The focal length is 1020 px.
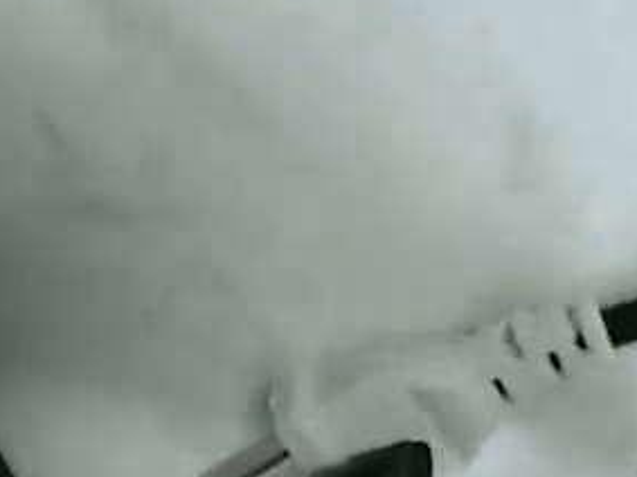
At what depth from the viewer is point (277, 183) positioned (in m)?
0.110

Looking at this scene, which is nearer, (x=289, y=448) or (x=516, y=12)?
(x=516, y=12)

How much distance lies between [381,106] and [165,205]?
0.026 m

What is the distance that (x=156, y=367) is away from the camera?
0.402ft

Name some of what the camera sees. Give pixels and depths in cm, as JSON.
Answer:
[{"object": "plug", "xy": [397, 403], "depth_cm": 11.9}]

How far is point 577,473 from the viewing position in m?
0.122

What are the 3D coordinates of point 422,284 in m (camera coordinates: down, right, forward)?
(0.005, 0.011, 0.113)

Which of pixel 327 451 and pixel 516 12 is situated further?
pixel 327 451

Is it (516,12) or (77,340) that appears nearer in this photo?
(516,12)

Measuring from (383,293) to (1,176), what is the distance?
4.2cm

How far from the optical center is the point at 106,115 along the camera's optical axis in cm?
11.0

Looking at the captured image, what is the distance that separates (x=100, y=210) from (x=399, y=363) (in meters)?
0.037

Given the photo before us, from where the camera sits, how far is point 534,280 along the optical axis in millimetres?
111

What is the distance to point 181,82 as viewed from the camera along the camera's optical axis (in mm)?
107

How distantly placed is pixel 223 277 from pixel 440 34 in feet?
0.119

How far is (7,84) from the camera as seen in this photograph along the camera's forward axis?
0.360 feet

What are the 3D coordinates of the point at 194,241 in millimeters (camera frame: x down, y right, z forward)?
(0, -13, 115)

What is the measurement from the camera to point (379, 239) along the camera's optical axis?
11.1cm
